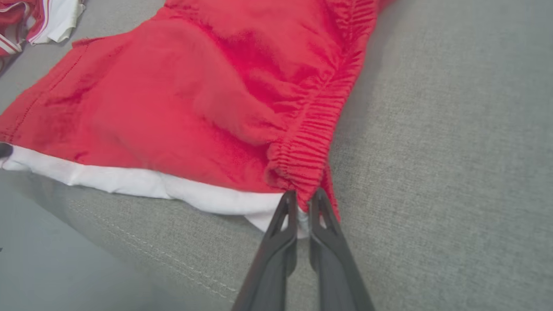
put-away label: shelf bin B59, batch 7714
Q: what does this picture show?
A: a dark two-fingered gripper at the edge of a red and white garment on a grey fabric surface.
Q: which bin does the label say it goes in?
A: bin B59
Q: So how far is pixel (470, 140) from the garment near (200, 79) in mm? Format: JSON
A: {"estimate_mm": 171}
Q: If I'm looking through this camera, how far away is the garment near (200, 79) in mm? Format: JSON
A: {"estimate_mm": 191}
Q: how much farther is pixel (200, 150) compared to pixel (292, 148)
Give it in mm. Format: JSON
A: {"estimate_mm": 42}
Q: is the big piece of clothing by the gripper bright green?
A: no, it's red with some white
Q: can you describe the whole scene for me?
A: a red garment with a gathered elastic band and a white strip along its edge lies on a grey fabric surface. dark gripper jaws reach in from the bottom and meet the cloth at the end of the band. another bit of red and white fabric is in the top left corner.
